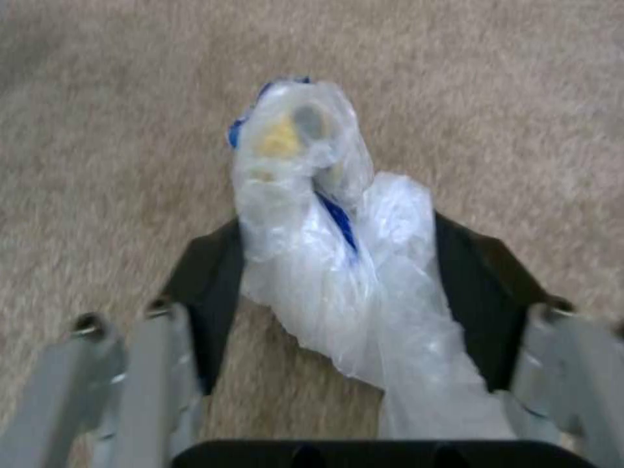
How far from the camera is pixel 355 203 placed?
0.456 feet

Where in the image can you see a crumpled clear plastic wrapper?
(325, 259)
